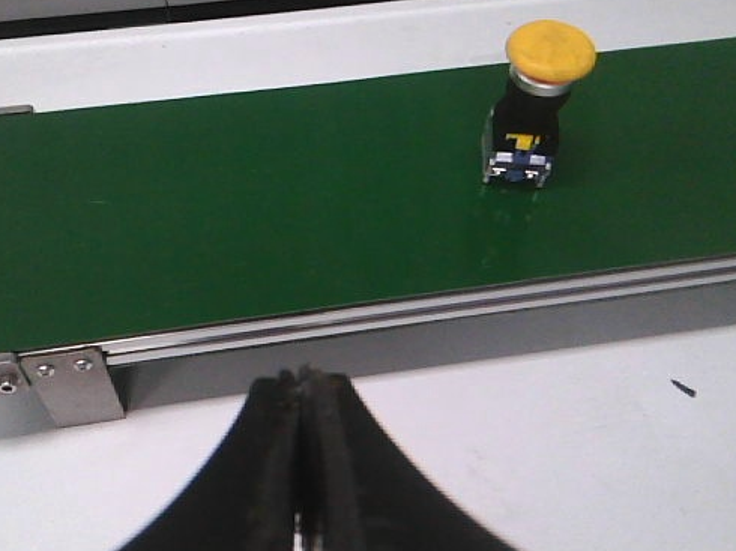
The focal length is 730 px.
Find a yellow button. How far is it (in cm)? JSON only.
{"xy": [550, 50], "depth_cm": 32.2}
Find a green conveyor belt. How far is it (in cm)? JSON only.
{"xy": [78, 225], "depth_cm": 35.6}
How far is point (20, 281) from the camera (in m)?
0.336
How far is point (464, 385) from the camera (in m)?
0.385
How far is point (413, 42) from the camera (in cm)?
54.8
